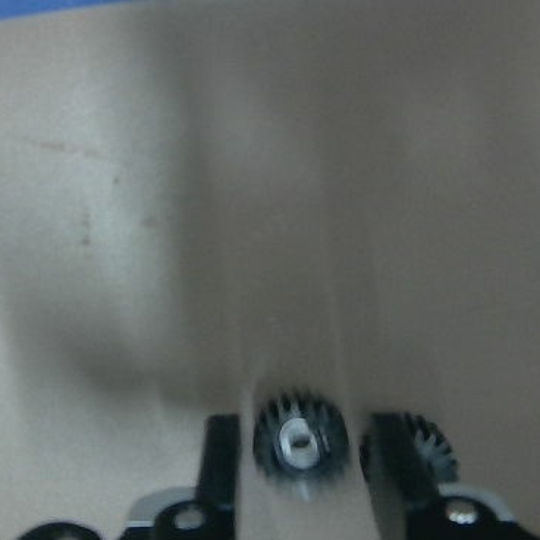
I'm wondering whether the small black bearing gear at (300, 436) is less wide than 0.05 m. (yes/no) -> Yes
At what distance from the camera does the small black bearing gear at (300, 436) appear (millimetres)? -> About 162 mm
